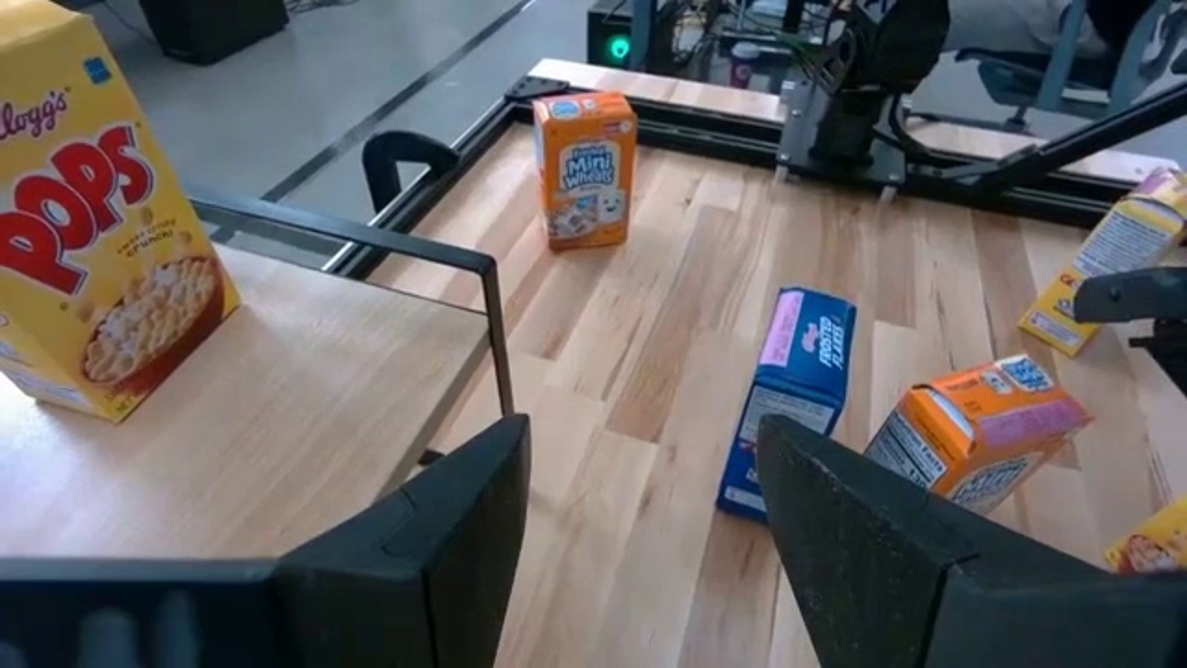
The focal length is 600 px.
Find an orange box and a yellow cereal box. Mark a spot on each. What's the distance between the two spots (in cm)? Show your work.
Orange box: at (978, 425), depth ≈ 25.8 cm
Yellow cereal box: at (117, 290), depth ≈ 21.0 cm
Gap in the image plane ≈ 34.0 cm
Depth gap = 25.8 - 21.0 = 4.8 cm
Distance = sqrt(gap in the image plane^2 + depth gap^2) = sqrt(34.0^2 + 4.8^2) = 34.3 cm
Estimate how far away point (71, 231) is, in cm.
19.2
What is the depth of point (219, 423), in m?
0.224
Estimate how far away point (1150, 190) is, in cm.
39.3
